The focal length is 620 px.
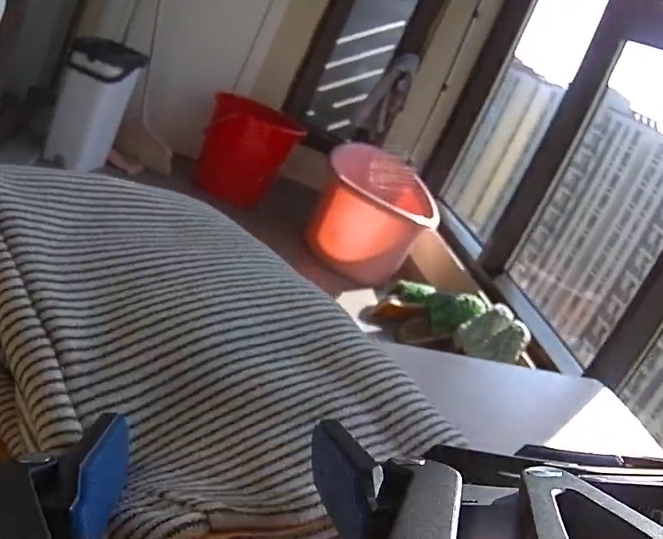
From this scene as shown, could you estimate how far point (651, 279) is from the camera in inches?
53.75

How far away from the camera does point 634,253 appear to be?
1551mm

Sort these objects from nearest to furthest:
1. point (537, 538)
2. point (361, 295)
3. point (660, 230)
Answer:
point (537, 538)
point (660, 230)
point (361, 295)

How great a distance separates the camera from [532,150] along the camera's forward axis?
216.9cm

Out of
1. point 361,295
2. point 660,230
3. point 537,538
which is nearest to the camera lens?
point 537,538

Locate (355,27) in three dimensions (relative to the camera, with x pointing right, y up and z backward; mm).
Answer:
(123, 962, -2402)

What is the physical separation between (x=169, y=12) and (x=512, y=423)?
2.14m

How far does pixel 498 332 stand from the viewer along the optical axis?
1.66 metres

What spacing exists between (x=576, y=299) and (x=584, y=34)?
3.259 feet

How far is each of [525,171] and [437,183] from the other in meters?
0.68

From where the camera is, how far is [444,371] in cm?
45.2

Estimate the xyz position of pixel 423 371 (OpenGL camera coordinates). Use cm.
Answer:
(6.6, -7.1, -43.9)

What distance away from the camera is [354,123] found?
8.379 feet

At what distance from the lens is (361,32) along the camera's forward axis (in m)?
2.42

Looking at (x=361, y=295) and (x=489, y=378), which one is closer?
(x=489, y=378)

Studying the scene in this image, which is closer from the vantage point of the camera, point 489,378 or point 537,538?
point 537,538

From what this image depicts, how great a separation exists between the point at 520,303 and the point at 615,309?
34.9 centimetres

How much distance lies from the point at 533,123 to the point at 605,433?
189.5 cm

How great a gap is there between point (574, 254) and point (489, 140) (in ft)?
2.68

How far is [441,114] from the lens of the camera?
2591mm

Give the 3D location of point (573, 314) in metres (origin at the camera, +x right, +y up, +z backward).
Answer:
(0.699, -0.124, -1.710)

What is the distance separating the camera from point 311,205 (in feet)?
8.13

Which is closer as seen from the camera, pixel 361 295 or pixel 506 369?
pixel 506 369
